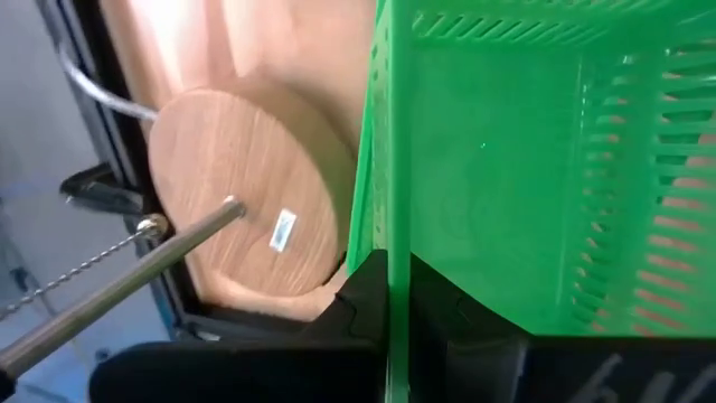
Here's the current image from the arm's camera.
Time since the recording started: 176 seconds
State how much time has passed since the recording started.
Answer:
176 seconds
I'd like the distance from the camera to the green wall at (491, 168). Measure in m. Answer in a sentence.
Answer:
The estimated depth of the green wall at (491, 168) from the camera is 0.176 m.
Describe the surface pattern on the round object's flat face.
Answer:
It has a light brown wood-grain pattern with fine streaks.
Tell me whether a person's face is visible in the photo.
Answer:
No, there isn't one.
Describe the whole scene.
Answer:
A green plastic basket with slotted sides fills the right of the view, with its rim running down between the dark gripper fingers at the bottom. To the left is a round wooden base with a metal rod rising from it and a small white label, resting on a light brown surface. A dark edge and a blurry grey-blue area lie beyond it on the far left.
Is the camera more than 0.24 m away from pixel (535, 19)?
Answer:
no
